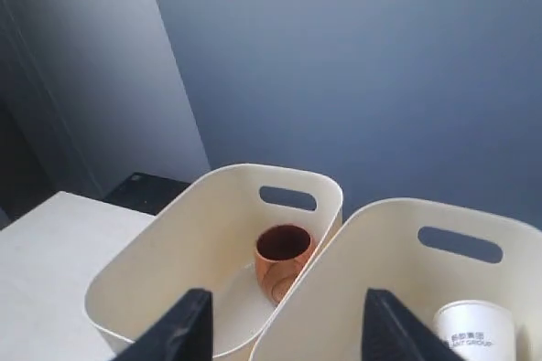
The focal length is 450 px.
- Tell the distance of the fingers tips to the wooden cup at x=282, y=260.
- That's about 35.1 cm.
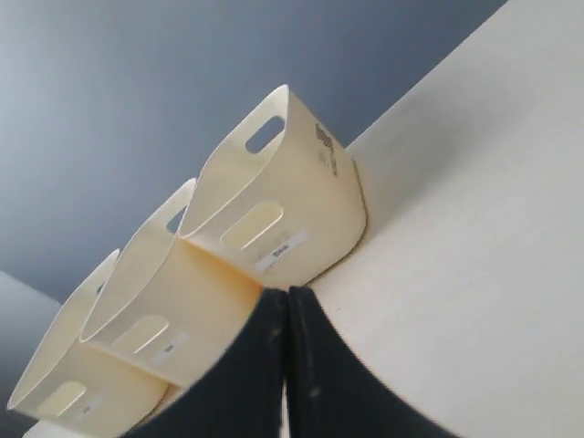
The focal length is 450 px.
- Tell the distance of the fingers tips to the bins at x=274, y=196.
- That's about 32.4 cm.
